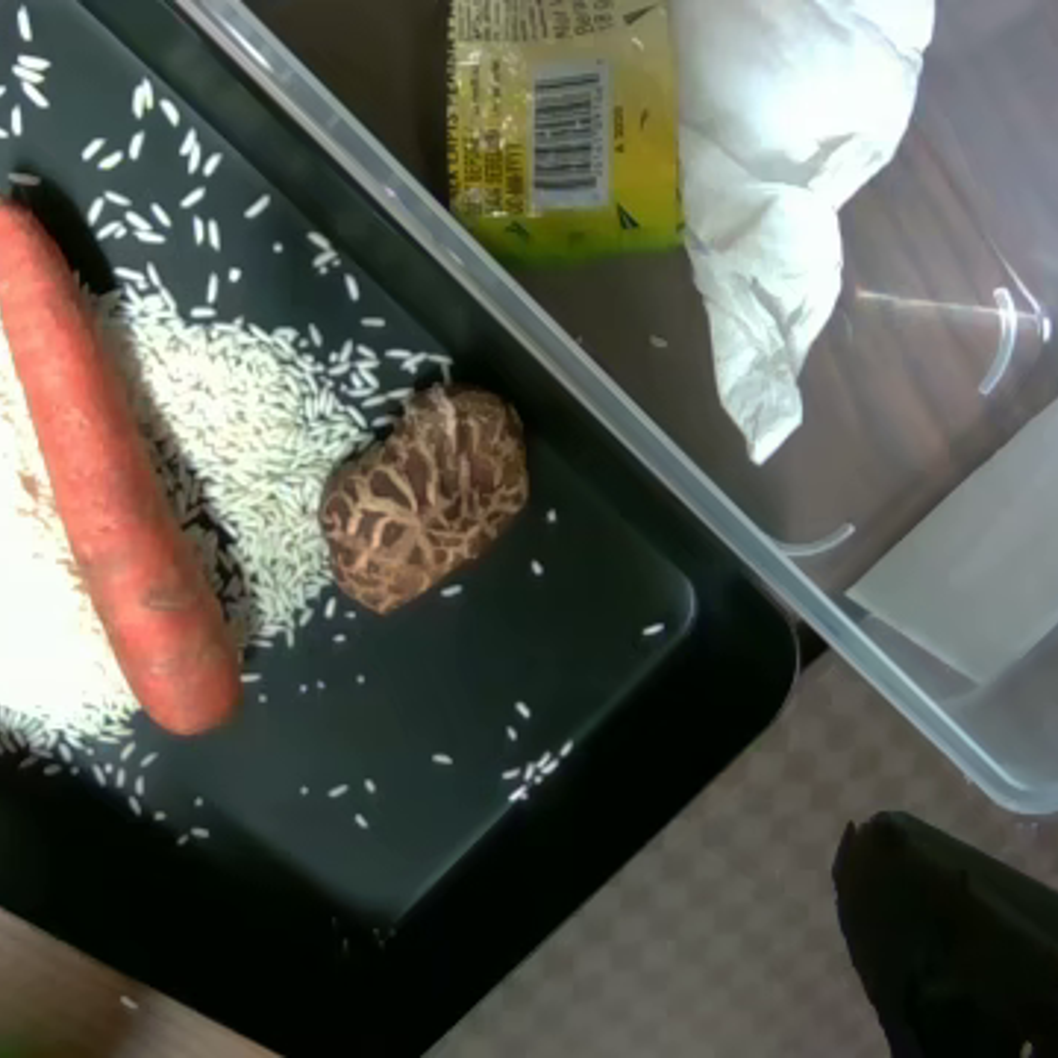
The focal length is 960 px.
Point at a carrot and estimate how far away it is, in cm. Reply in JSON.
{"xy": [160, 612], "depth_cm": 23.0}
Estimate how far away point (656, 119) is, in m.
0.21
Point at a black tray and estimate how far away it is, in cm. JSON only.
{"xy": [330, 930], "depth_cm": 30.9}
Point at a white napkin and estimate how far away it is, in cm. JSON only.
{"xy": [800, 69], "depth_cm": 21.8}
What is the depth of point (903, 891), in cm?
8.5
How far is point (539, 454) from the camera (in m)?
0.27
